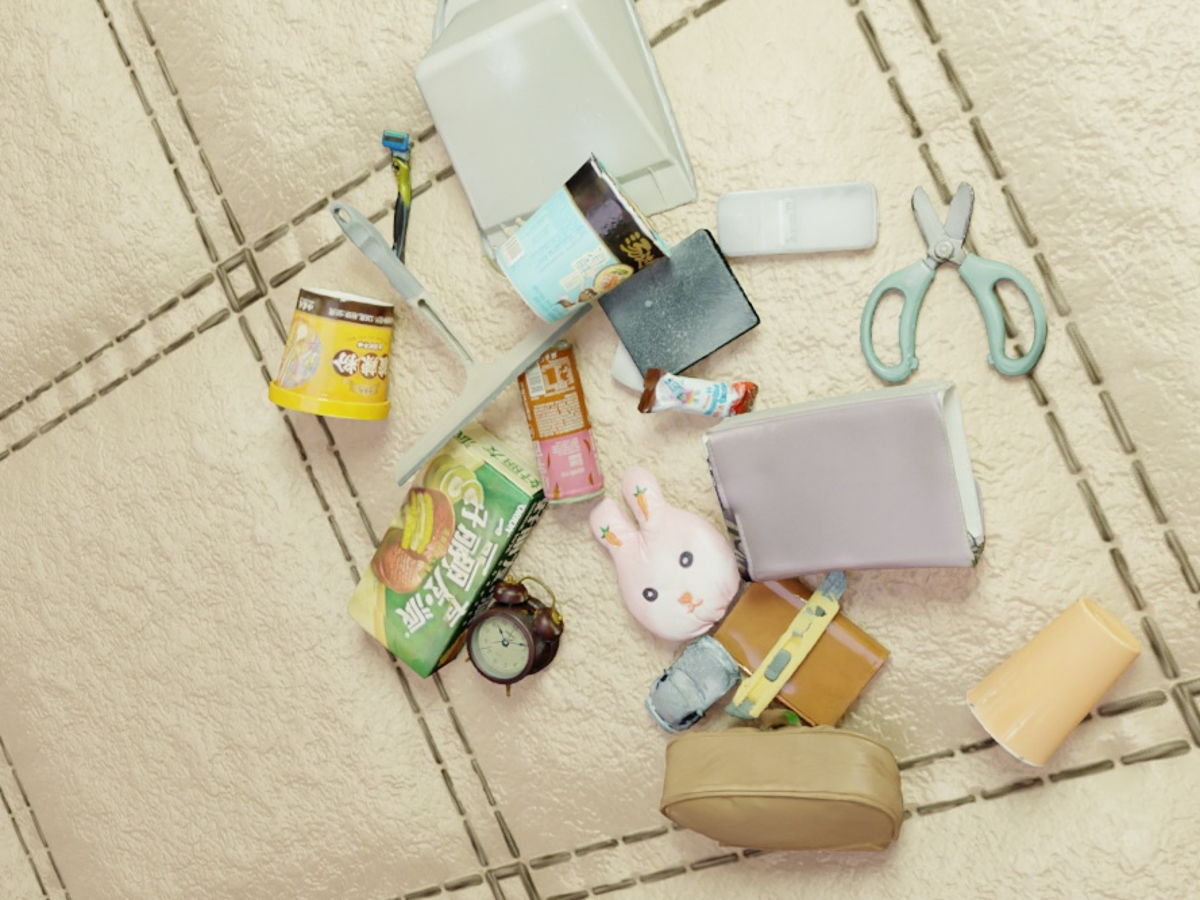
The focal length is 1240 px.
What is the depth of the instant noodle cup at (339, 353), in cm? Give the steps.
Opposite edges: (329, 290), (329, 416)
True span ≈ 12.5 cm
Span in pixels = 416 − 290 = 126 px
Depth = focal length × true span ÷ span in pixels = 1240 × 12.5 ÷ 126 = 123.0 cm
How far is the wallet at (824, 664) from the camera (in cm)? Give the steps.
Opposite edges: (735, 600), (858, 698)
True span ≈ 13.8 cm
Span in pixels = √((858 − 735)² + (698 − 600)²) = 157 px
Depth = focal length × true span ÷ span in pixels = 1240 × 13.8 ÷ 157 = 109.0 cm
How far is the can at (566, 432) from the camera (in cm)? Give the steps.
Opposite edges: (543, 352), (579, 502)
True span ≈ 14.2 cm
Span in pixels = √((579 − 543)² + (502 − 352)²) = 154 px
Depth = focal length × true span ÷ span in pixels = 1240 × 14.2 ÷ 154 = 114.3 cm
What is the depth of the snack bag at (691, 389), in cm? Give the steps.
Opposite edges: (643, 389), (755, 397)
True span ≈ 9.8 cm
Span in pixels = √((755 − 643)² + (397 − 389)²) = 112 px
Depth = focal length × true span ÷ span in pixels = 1240 × 9.8 ÷ 112 = 108.5 cm
